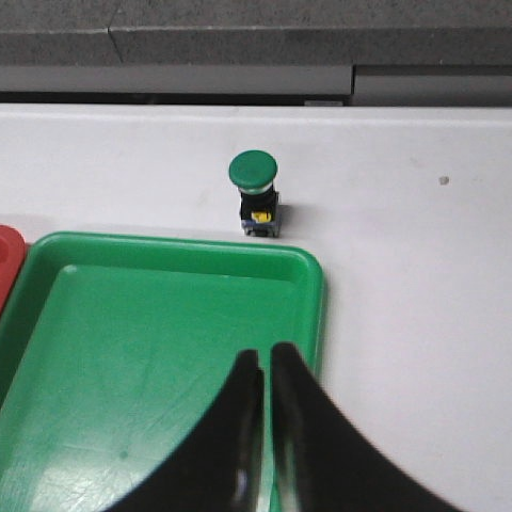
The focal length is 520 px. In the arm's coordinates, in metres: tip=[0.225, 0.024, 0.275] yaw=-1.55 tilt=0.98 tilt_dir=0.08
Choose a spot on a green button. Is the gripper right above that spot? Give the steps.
Green button: at (254, 168)
Spot straight below the gripper: below the picture
Gap right in the picture ≈ -0.026 m
Gap up in the picture ≈ 0.240 m
Picture right, in the arm's axes = (cos(yaw), sin(yaw)) = (cos(-1.55), sin(-1.55)) = (0.021, -1.000)
Picture up, in the arm's axes = (-sin(yaw), cos(yaw)) = (1.000, 0.021)
Move = gap right × picture right + gap up × picture up = -0.026 × (0.021, -1.000) + 0.240 × (1.000, 0.021) = (0.239, 0.031) m
New position = tip + move = (0.225, 0.024) + (0.239, 0.031) = (0.464, 0.055) m
Length of the move = √(0.239² + 0.031²) = 0.241 m
Lined up (within 0.02 m)? 0.241 ≥ 0.02, so no
